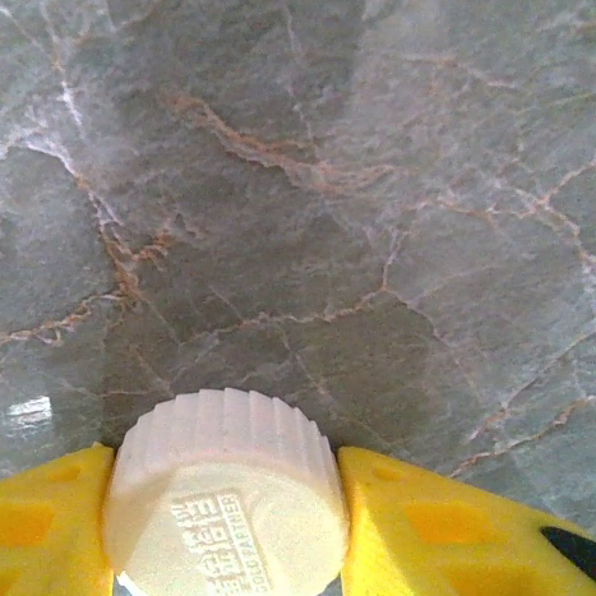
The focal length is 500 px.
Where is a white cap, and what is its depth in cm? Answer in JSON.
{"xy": [225, 503], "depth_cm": 7.7}
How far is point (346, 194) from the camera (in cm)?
7.1
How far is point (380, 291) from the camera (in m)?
0.077
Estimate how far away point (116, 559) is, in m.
0.083
